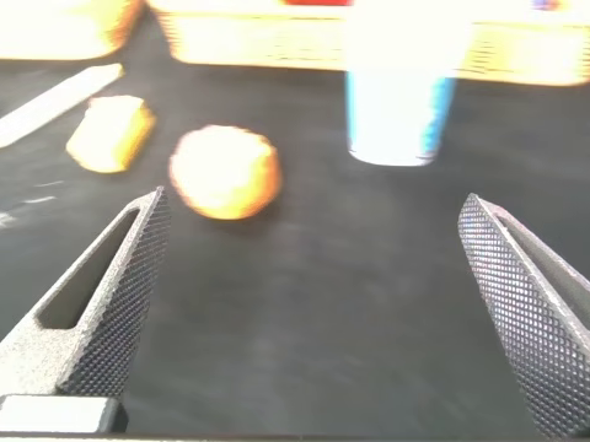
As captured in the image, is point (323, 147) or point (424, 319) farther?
point (323, 147)

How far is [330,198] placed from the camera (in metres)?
0.335

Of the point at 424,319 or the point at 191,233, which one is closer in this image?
the point at 424,319

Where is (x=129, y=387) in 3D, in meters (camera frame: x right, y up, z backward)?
(-0.122, -0.123, -0.289)

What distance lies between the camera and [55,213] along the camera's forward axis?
0.373 m

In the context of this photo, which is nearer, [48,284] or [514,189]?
[514,189]

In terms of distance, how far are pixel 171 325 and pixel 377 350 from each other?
156 mm

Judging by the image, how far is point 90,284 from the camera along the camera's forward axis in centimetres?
9.4

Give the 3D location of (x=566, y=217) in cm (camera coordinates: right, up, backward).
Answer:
(20.0, 0.2, -29.7)

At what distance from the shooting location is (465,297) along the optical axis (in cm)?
28.2

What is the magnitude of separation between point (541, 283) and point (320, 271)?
220mm

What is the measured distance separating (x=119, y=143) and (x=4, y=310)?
0.577 ft

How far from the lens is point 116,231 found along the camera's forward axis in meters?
0.106

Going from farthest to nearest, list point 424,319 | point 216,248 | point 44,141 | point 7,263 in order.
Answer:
point 44,141, point 7,263, point 216,248, point 424,319

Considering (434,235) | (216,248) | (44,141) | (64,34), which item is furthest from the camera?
(64,34)

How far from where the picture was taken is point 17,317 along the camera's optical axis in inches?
12.90

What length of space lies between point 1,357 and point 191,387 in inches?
9.02

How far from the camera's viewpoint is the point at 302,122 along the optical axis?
377 mm

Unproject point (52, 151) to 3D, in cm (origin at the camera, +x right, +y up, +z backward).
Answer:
(-25.5, 7.3, -41.0)

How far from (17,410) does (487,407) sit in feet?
0.863

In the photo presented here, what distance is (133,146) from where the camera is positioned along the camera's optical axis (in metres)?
0.385

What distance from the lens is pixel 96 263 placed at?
0.097 metres

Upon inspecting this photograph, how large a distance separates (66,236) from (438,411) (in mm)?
336
